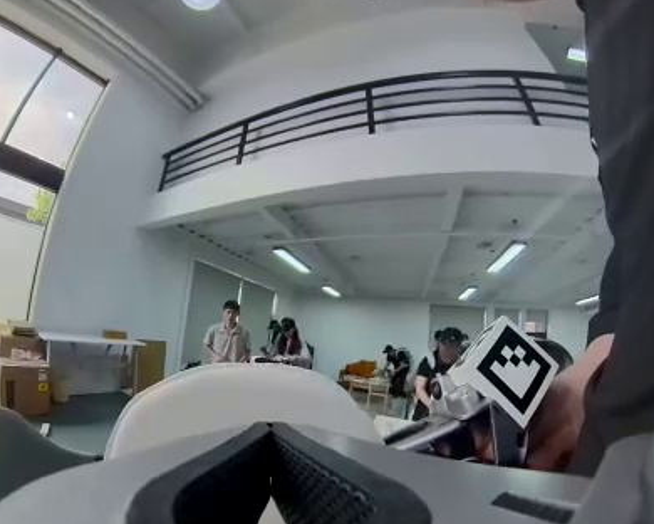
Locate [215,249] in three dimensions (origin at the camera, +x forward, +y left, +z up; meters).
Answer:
(4.649, 2.151, 0.291)

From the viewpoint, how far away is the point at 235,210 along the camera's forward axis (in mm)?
2705

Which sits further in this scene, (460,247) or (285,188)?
(460,247)

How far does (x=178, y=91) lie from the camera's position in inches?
136.65

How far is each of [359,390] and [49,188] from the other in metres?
6.81

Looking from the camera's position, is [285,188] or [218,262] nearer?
[285,188]

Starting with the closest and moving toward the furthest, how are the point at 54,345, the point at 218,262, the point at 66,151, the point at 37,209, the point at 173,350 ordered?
the point at 54,345
the point at 37,209
the point at 66,151
the point at 173,350
the point at 218,262

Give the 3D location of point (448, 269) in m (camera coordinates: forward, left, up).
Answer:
(4.866, -2.338, -0.101)

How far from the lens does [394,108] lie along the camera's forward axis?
98.15 inches

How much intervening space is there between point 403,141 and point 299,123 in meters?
1.32

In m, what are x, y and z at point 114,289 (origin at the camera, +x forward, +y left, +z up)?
(2.613, 2.787, -0.287)

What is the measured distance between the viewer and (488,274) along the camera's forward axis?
4840mm

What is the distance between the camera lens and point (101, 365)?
2.11 metres

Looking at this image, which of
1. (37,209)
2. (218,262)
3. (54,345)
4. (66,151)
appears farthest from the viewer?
(218,262)

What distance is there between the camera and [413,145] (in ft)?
6.89

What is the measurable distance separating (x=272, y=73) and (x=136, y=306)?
3975 millimetres

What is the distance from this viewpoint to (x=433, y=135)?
6.807ft

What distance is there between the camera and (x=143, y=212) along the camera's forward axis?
309.8 centimetres

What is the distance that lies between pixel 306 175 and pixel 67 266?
2.93 metres

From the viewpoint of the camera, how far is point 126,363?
8.041 feet

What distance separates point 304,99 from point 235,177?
1.27 m

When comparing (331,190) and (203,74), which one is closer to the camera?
(331,190)

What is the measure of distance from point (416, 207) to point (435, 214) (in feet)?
0.89
